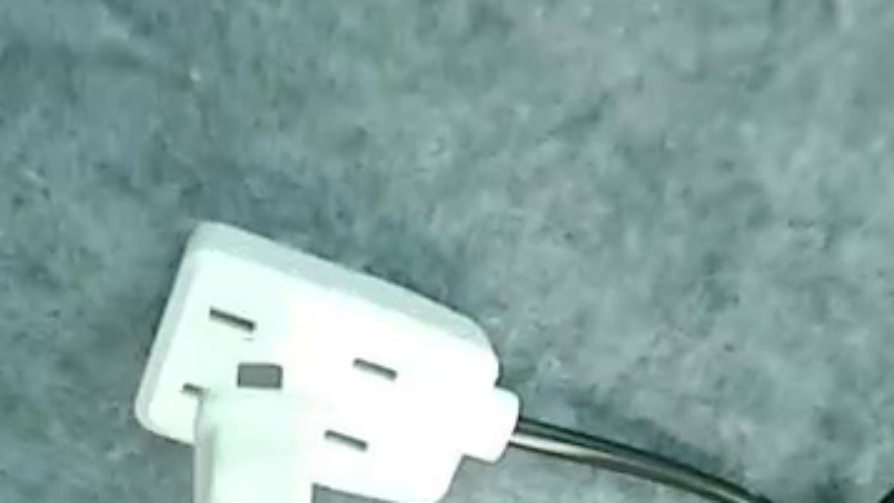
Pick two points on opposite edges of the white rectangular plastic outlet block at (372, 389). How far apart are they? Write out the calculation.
Actual span ≈ 5.5 cm
Opposite edges: (164, 320), (508, 435)
Apparent span = √((508 − 164)² + (435 − 320)²) = 363 px
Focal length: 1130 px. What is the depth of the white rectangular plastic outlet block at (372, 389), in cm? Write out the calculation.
Distance = focal length × actual span / apparent span = 1130 × 5.5 / 363 = 17.1 cm
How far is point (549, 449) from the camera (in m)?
0.18
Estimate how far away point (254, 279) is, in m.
0.16
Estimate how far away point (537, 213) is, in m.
0.17
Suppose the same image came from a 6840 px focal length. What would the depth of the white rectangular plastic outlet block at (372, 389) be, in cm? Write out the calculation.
Distance = focal length × actual span / apparent span = 6840 × 5.5 / 363 = 103.6 cm
